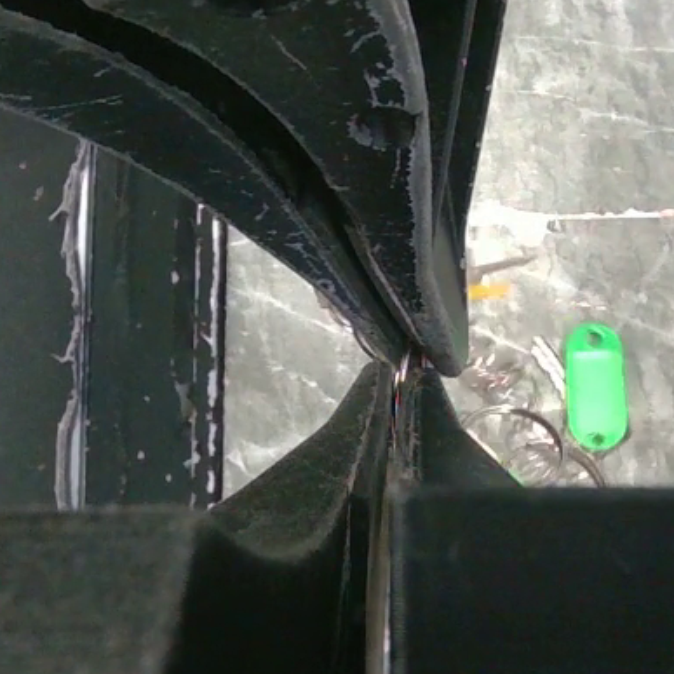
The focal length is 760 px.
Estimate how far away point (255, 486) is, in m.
0.09
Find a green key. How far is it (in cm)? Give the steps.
Location: (591, 345)
Edges: (593, 322), (599, 449)
Apparent span = sqrt((599 - 593)^2 + (449 - 322)^2) = 127 px
Real span: about 5.0 cm
Depth = focal length * real span / apparent span = 760 * 5.0 / 127 = 29.9 cm
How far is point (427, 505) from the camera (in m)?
0.03
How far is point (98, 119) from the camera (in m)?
0.09
